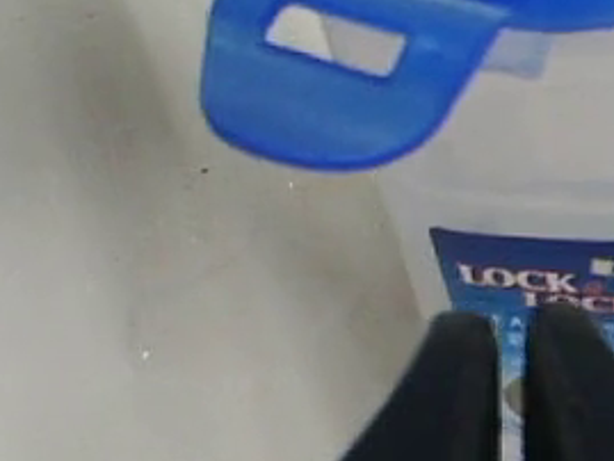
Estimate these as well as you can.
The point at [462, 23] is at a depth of 0.128 metres.
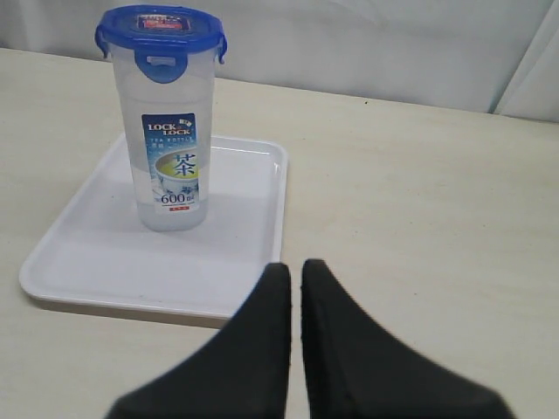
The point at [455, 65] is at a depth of 0.652 metres.
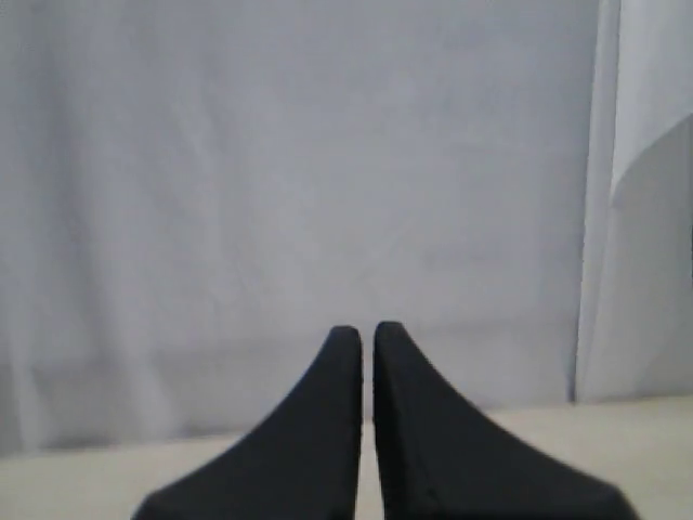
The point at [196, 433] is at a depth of 0.731 metres.
